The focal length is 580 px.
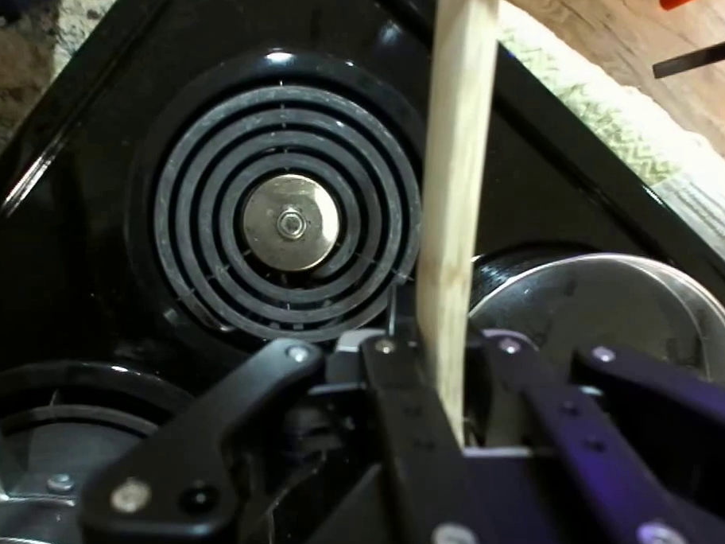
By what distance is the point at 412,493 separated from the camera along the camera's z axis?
7.7 centimetres

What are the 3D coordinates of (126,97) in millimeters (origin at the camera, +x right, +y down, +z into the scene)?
(-127, -94, 304)

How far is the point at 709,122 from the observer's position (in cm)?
137.1

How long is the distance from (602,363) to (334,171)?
8.60 inches

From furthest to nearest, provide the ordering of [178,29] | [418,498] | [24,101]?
[24,101]
[178,29]
[418,498]

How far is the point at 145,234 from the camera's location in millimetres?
314

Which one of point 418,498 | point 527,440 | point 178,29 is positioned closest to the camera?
point 418,498

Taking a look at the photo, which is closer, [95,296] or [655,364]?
[655,364]

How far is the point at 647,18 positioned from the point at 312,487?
1.331m

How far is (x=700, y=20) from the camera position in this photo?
1.330 m

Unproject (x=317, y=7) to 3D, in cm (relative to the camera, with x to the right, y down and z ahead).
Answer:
(-2.5, -14.3, 31.4)

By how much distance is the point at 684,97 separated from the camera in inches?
53.28

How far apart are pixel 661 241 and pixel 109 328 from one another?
12.96 inches

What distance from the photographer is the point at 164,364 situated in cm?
33.4

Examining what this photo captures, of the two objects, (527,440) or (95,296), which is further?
(95,296)

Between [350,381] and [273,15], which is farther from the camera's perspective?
[273,15]

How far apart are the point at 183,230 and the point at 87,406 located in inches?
4.56

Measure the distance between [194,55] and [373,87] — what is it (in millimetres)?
98

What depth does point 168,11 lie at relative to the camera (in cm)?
30.1

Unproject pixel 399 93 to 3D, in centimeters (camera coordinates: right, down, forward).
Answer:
(2.0, -10.0, 32.8)

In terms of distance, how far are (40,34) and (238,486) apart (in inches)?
13.68

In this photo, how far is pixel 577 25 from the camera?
1.290 metres

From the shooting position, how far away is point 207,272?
1.049ft
